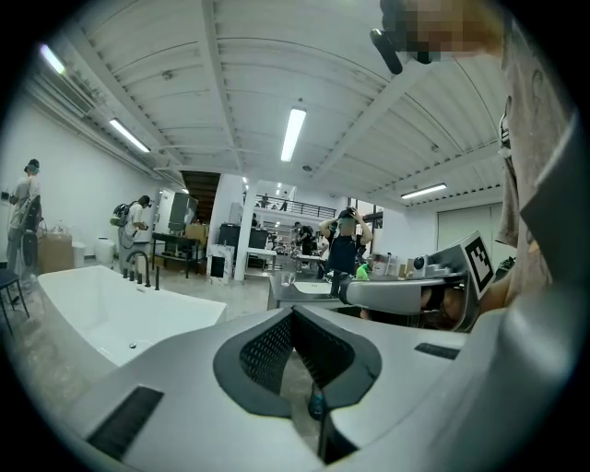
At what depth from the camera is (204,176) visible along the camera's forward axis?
353.5 centimetres

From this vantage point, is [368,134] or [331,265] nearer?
[331,265]

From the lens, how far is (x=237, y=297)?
2.201 meters

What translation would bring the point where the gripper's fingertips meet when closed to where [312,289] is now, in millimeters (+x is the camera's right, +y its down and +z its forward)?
(120, 347, 887)

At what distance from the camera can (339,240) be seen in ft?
5.106

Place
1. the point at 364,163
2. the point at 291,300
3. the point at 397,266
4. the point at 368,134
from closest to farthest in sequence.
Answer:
the point at 291,300, the point at 368,134, the point at 364,163, the point at 397,266

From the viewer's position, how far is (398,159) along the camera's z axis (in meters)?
2.122

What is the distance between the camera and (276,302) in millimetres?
774

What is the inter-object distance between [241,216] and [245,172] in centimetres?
206.5

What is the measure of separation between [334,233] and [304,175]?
2588 millimetres

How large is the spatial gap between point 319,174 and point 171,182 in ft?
16.553

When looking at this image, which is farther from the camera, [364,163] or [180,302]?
[364,163]

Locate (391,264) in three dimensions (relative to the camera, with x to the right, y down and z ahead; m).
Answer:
(3.578, 1.040, 4.577)

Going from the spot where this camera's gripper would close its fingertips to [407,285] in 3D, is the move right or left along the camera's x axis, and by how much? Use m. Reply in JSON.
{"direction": "right", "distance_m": 0.097}

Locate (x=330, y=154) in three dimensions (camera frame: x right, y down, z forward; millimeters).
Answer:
(687, -1634, 2490)

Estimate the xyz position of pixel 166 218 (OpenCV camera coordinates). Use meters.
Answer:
(-4.948, -0.672, 4.168)

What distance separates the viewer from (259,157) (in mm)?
2924

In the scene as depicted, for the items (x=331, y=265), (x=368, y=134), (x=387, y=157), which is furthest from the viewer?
(x=387, y=157)

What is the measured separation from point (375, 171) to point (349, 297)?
11.519 ft

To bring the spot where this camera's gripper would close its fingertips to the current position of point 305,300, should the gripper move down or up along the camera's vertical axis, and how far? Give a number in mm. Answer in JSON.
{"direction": "down", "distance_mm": 338}

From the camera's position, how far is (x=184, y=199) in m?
3.179

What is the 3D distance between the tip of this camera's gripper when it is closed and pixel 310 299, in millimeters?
786

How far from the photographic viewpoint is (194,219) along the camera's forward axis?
3.684 meters

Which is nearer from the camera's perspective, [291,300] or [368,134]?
[291,300]

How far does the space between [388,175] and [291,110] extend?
2684 millimetres

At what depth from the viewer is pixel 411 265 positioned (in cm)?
411.2

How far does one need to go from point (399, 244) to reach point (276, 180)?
16.933 feet
